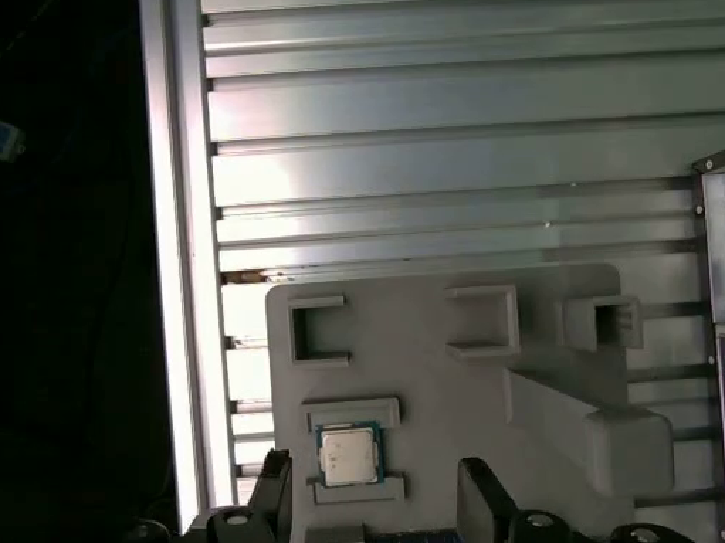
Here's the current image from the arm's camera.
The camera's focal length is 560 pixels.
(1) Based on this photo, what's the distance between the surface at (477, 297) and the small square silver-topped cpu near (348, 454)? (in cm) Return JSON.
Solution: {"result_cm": 12.1}
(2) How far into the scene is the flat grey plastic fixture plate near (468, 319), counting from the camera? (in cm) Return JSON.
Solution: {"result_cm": 34.2}
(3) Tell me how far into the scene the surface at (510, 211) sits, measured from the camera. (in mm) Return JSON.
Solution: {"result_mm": 353}
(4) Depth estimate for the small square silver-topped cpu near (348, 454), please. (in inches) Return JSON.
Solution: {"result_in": 12.8}
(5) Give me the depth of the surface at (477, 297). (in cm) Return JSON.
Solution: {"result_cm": 33.9}
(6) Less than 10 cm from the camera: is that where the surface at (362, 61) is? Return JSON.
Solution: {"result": false}
